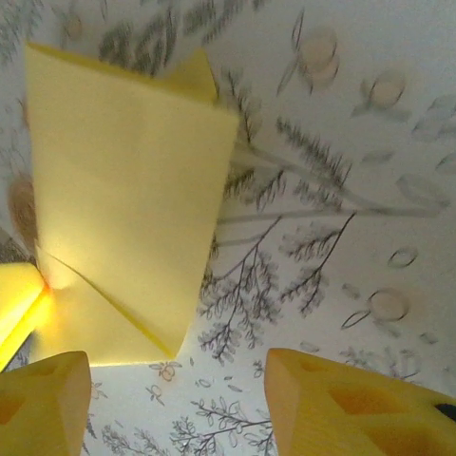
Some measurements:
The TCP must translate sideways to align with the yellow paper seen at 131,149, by 1.6 centimeters left.
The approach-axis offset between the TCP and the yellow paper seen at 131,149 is 6.1 centimeters.
